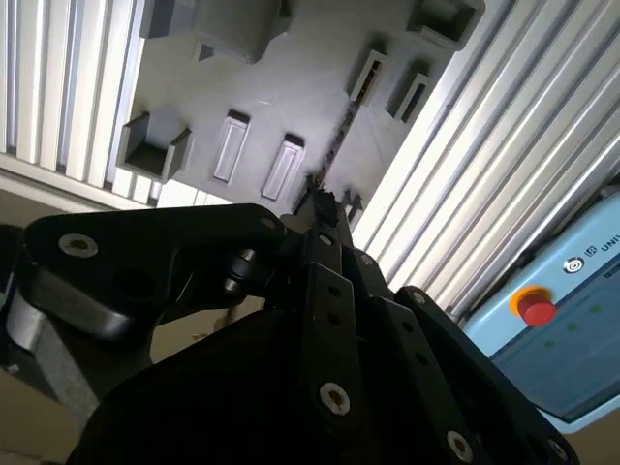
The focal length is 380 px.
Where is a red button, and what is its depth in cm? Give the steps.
Position in the image: (537, 310)
Edges: (525, 320), (546, 298)
Size in pixels = sqrt((546 - 525)^2 + (320 - 298)^2) = 30 px
True size ≈ 2.6 cm
Depth = focal length * true size / size in pixels = 380 * 2.6 / 30 = 32.9 cm
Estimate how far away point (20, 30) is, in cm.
27.5
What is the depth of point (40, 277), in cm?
6.4
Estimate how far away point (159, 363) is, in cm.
6.6
